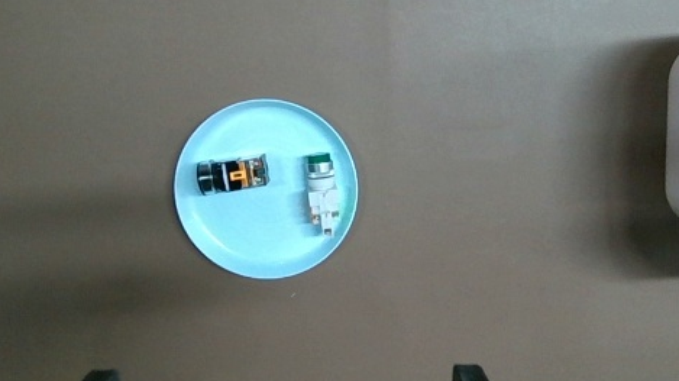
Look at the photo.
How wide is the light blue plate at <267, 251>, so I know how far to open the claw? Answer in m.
0.189
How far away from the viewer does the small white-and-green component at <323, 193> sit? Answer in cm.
55.2
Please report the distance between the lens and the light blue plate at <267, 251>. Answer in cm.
58.9
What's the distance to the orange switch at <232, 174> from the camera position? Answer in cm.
55.1
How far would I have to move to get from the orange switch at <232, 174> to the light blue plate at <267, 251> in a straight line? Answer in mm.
95
